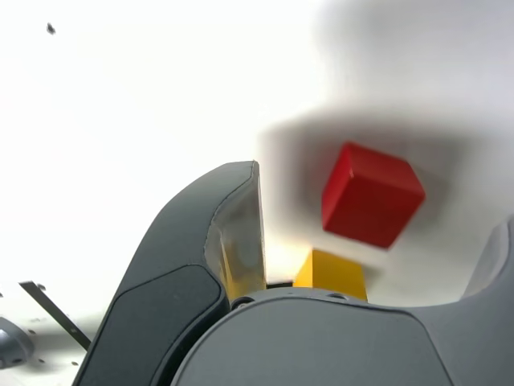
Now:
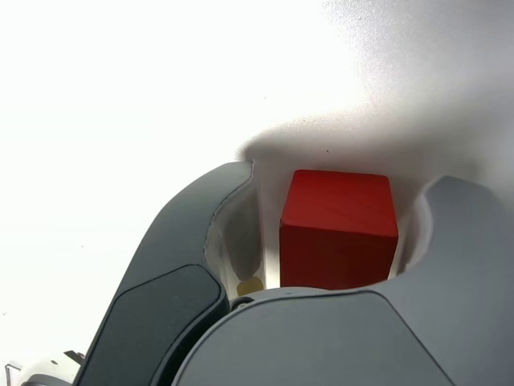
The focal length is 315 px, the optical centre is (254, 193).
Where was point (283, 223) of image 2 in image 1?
[354, 172]
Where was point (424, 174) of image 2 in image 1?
[431, 164]
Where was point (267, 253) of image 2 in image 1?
[293, 205]
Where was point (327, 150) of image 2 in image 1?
[374, 131]
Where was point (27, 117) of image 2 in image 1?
[115, 34]
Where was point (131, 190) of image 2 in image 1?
[192, 127]
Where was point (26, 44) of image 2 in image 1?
out of view
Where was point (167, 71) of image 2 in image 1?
[278, 36]
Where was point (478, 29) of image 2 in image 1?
[497, 76]
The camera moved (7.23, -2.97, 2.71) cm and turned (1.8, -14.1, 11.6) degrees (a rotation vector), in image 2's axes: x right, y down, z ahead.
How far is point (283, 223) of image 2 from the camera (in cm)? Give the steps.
In image 1: (354, 172)
Lens distortion: small
With the camera's turn undone = (354, 172) rotated by (-1.8, 14.1, -11.6) degrees = (441, 150)
Disparity in x = 441 - 283 = 158 px
Pixels from centre = 441 - 254 = 187 px
Depth = (focal length * move right - pixels from centre * move ahead) / disparity = (315 * 7.23 - 187 * 2.71) / 158 = (2277.45 - 506.77) / 158 = 1770.68 / 158 = 11.2 cm
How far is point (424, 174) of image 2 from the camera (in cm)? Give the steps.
In image 1: (431, 164)
Lens distortion: small
With the camera's turn undone = (431, 164) rotated by (-1.8, 14.1, -11.6) degrees = (539, 119)
Disparity in x = 539 - 424 = 115 px
Pixels from centre = 539 - 254 = 285 px
Depth = (focal length * move right - pixels from centre * move ahead) / disparity = (315 * 7.23 - 285 * 2.71) / 115 = (2277.45 - 772.35) / 115 = 1505.1 / 115 = 13.1 cm
